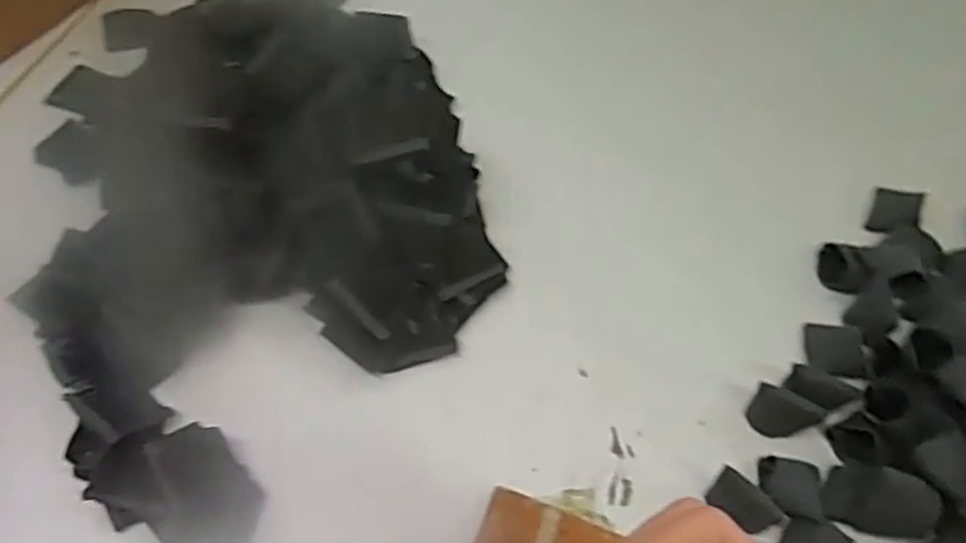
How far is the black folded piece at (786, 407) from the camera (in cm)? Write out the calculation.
Edge pixels: (758, 388), (820, 424)
True span: about 4.6 cm
Span in pixels = sqrt((820 - 758)^2 + (424 - 388)^2) = 72 px
Focal length: about 750 px
Depth = focal length * true span / span in pixels = 750 * 4.6 / 72 = 47.9 cm
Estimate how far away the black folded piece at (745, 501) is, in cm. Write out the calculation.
Edge pixels: (714, 478), (780, 528)
True span: about 4.9 cm
Span in pixels = sqrt((780 - 714)^2 + (528 - 478)^2) = 83 px
Depth = focal length * true span / span in pixels = 750 * 4.9 / 83 = 44.3 cm
